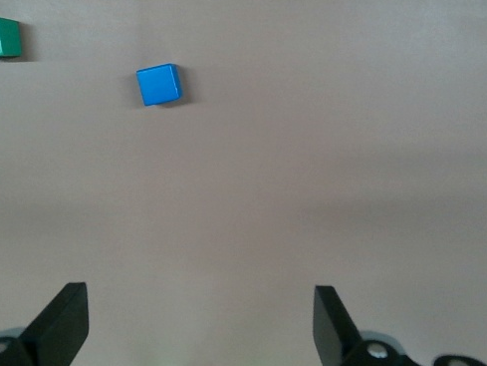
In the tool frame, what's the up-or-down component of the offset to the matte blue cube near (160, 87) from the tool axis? 4 inches up
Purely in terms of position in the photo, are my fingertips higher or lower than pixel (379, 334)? higher
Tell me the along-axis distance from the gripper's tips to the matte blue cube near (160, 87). 15 inches
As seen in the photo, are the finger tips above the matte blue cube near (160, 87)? no
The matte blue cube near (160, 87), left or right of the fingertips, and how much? 3 inches left
